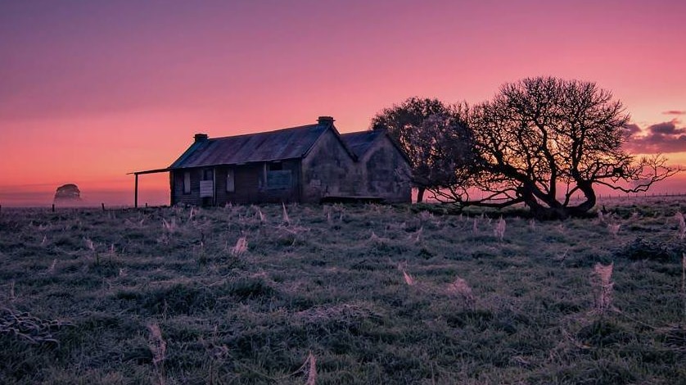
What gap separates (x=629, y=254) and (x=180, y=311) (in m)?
10.6

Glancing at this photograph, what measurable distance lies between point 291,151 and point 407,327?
28202mm

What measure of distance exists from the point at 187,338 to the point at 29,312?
238 centimetres

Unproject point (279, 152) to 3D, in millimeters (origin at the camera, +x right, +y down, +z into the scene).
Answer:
(-4331, -2710, 35344)

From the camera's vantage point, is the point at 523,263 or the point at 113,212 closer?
the point at 523,263

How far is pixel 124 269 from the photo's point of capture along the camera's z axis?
1088 cm

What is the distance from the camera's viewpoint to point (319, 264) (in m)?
12.1

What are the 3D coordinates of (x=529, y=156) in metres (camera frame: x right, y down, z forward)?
(9.57, -1.83, 26.59)

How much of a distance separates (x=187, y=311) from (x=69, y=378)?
264 cm

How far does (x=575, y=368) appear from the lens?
5.43m

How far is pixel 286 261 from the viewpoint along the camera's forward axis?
11891 mm

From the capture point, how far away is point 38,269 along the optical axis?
11.8 meters

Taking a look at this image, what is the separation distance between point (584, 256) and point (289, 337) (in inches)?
350

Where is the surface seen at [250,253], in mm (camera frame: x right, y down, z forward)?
(-2320, 1523, 12930)

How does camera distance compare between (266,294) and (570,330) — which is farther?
(266,294)

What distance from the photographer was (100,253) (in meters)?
13.3

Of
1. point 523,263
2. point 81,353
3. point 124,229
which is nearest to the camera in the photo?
point 81,353

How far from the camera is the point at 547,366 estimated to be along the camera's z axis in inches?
215

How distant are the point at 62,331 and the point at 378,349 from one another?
414 cm

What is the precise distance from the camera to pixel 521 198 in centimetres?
2769

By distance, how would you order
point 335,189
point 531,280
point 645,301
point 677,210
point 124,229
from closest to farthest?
1. point 645,301
2. point 531,280
3. point 124,229
4. point 677,210
5. point 335,189

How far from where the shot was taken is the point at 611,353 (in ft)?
19.2

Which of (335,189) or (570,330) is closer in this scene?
(570,330)
